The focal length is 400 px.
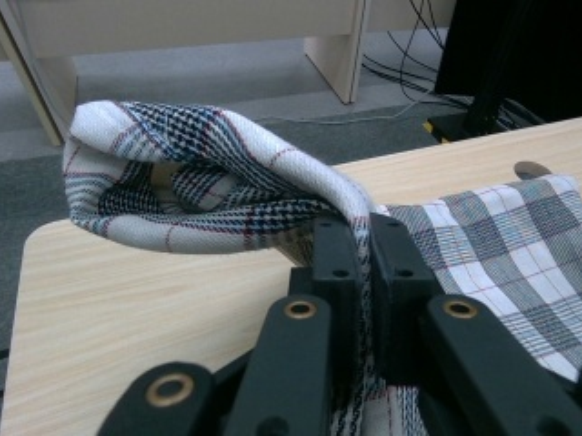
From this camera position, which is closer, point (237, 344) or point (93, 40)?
point (237, 344)

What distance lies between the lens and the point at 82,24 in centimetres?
130.7

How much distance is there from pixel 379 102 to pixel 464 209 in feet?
5.356

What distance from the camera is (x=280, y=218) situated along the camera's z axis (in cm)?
12.8

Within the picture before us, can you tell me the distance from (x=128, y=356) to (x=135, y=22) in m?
1.340

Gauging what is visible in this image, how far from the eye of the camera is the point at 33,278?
0.353m

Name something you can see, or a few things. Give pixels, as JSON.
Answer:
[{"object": "cloth", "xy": [215, 193]}]

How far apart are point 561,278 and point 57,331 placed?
42.5 centimetres

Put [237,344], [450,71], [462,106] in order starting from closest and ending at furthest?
[237,344], [450,71], [462,106]

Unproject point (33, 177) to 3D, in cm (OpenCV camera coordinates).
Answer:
(-88.7, -14.2, 144.0)

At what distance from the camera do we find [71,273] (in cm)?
35.7

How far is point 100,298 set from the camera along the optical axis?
0.338 m

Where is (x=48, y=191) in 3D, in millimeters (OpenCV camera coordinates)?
(-810, -88, 1389)

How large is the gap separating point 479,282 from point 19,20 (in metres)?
1.486

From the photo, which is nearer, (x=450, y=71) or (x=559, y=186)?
(x=559, y=186)

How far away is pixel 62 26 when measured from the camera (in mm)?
1298

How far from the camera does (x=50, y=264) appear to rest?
0.363 meters

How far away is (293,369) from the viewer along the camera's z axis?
0.056 metres
